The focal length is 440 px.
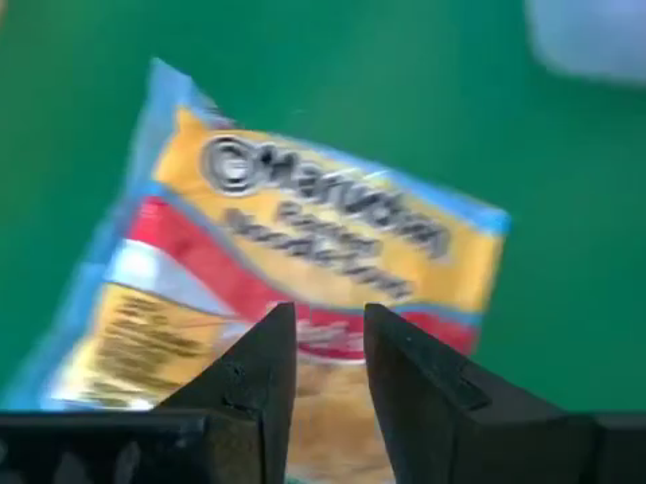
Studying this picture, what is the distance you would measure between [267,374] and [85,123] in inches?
5.50

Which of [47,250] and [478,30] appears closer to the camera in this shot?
[47,250]

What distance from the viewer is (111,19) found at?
17.3cm

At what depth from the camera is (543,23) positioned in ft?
0.789

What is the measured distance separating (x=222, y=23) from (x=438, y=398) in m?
0.182

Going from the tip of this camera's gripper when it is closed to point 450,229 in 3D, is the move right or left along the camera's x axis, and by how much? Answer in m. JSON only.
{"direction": "right", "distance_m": 0.040}

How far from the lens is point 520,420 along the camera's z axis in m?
0.054

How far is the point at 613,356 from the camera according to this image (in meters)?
0.202

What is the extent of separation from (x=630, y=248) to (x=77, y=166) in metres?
0.253

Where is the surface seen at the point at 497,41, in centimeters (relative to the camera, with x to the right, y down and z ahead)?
(9.1, -10.6, 23.5)

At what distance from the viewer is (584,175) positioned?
0.746 feet

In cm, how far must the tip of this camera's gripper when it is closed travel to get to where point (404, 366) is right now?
3.3

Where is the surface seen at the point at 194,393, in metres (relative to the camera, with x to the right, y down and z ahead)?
(-0.019, 0.022, 0.061)

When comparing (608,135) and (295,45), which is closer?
(295,45)

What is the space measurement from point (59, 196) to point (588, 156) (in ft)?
0.807

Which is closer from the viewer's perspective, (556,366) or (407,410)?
(407,410)

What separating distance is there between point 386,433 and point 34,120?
0.162 metres

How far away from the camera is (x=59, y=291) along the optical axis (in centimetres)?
14.3

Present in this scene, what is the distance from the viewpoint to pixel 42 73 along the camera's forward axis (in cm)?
16.0

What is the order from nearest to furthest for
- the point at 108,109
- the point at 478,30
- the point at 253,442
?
the point at 253,442 → the point at 108,109 → the point at 478,30

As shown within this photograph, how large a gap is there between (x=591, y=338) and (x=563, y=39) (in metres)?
0.150

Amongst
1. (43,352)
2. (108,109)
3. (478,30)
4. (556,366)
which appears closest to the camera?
(43,352)

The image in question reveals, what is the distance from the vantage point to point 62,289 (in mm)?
143

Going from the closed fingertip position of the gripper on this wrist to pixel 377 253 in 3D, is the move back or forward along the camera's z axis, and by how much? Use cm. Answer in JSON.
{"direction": "forward", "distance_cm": 3.1}

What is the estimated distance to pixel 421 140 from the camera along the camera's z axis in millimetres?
203

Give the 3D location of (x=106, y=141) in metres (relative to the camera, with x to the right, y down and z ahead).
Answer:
(-0.083, -0.038, 0.160)

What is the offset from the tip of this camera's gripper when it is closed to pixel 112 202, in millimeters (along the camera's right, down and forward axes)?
(-80, -35, 46)
